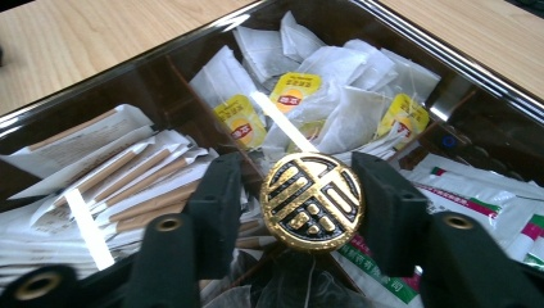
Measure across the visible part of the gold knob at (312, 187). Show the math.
Physical size: about 3.1 cm
Edge pixels: (312, 152), (312, 249)
Size in the image = 249 - 152 = 97 px
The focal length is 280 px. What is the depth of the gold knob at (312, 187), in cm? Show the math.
Depth = focal length * physical size / size in the image = 280 * 3.1 / 97 = 8.9 cm
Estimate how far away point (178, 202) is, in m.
0.130
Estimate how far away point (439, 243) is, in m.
0.061
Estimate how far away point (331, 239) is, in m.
0.079
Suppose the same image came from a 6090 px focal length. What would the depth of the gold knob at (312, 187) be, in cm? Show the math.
Depth = focal length * physical size / size in the image = 6090 * 3.1 / 97 = 194.6 cm
